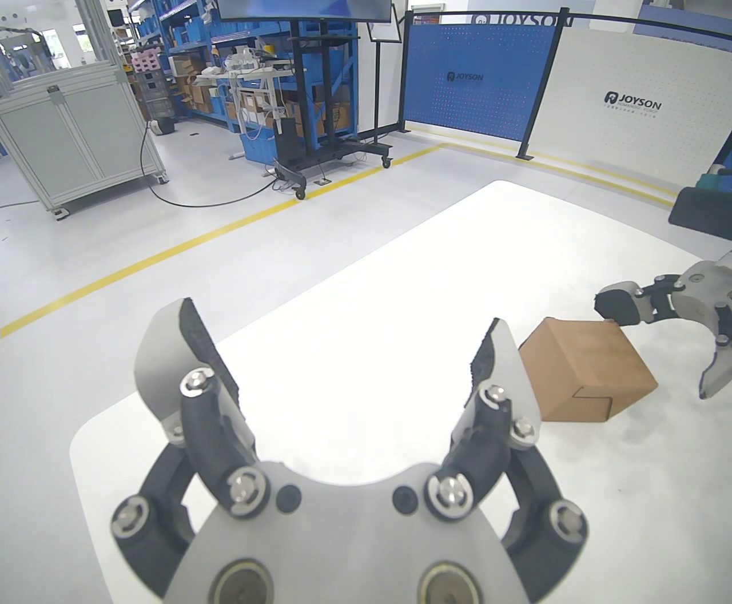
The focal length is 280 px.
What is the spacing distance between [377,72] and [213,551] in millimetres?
3398

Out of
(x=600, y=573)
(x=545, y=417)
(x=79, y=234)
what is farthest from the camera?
(x=79, y=234)

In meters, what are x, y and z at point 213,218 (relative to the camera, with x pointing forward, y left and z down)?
(1.850, 0.928, -0.604)

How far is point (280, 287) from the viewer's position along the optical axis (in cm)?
133.2

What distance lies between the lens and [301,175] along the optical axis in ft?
6.424

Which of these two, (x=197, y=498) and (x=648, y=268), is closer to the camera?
(x=197, y=498)

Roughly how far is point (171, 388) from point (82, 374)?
1.380m

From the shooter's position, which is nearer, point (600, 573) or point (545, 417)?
point (600, 573)

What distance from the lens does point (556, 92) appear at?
85.48 inches

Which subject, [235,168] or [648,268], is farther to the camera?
[235,168]

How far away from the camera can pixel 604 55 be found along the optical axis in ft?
5.953

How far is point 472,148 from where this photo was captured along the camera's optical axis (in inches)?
112.12

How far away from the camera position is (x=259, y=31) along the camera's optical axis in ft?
7.404

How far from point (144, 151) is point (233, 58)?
100.9cm

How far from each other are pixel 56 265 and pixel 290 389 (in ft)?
6.958

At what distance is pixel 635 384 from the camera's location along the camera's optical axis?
0.230 metres

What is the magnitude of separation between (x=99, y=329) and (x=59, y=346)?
0.171m

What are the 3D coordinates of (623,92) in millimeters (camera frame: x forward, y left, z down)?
(1846, -2103, -1644)

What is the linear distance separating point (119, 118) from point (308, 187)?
1485mm

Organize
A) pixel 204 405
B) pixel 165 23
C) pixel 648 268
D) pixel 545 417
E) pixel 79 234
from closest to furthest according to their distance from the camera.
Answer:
pixel 204 405 < pixel 545 417 < pixel 648 268 < pixel 79 234 < pixel 165 23

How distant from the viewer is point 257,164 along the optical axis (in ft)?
8.569

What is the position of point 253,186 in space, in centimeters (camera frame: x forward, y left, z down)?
(222.1, 78.4, -99.1)

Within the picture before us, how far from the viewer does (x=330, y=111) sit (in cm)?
225.3
